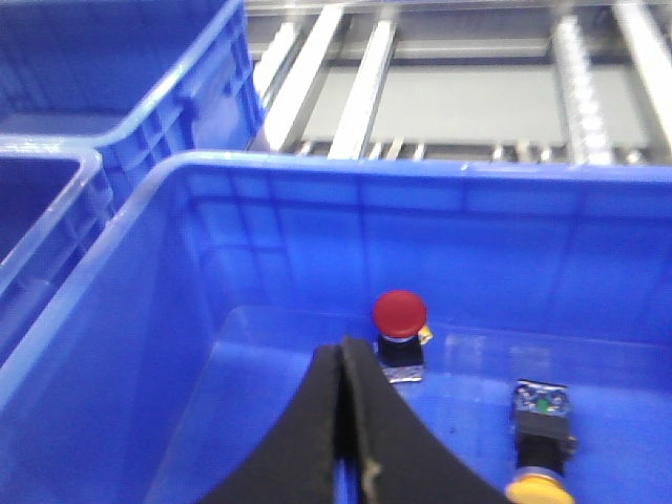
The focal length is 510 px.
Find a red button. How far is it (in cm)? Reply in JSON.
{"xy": [400, 310], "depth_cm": 34.4}
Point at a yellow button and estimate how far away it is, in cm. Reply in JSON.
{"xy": [532, 488], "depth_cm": 29.9}
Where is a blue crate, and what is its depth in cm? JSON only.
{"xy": [242, 261], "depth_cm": 41.2}
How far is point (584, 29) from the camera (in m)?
0.800
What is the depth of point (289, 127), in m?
0.654
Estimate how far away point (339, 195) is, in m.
0.342
